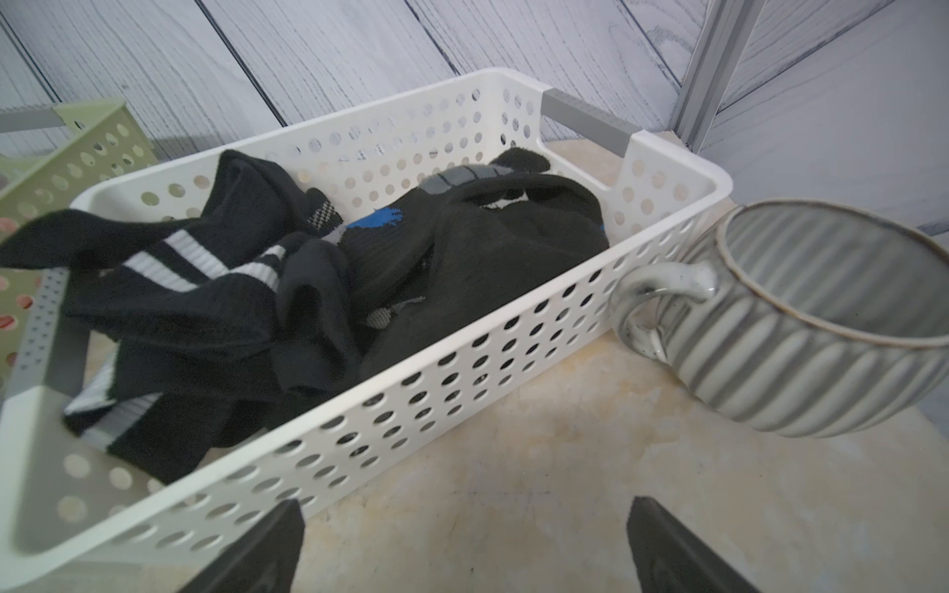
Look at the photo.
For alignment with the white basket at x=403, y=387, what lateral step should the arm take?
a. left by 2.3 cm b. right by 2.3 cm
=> a
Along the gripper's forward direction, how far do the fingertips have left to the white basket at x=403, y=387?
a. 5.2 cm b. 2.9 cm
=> b
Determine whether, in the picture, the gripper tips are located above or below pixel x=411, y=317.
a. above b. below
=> b
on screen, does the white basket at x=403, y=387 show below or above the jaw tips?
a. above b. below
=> a
